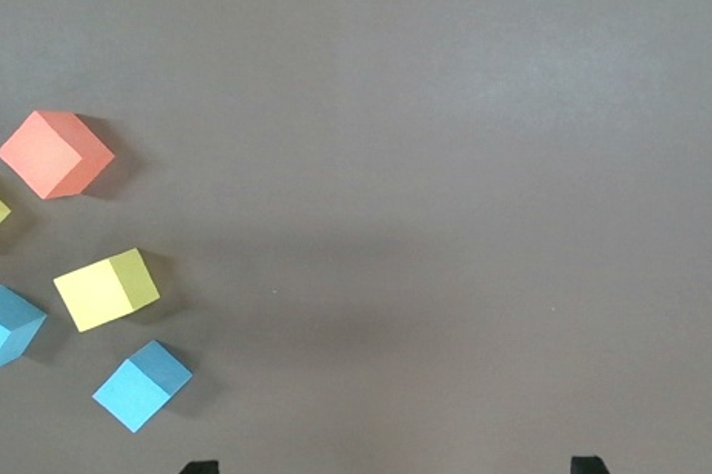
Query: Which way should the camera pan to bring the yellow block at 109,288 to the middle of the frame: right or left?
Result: left
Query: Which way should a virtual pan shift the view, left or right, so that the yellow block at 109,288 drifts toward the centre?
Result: left
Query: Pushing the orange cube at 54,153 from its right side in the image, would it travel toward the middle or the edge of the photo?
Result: the edge
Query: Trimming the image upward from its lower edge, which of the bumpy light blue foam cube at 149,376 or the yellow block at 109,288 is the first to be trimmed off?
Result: the bumpy light blue foam cube
